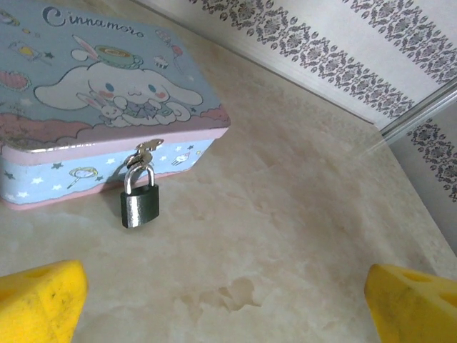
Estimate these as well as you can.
> If the padlock seen at <139, 202> were slid left in the camera's view with the gripper held still, would the two get closer?
no
> Which side of the image centre has room free of the lilac tin seen at <93, 86>, left or right?
right
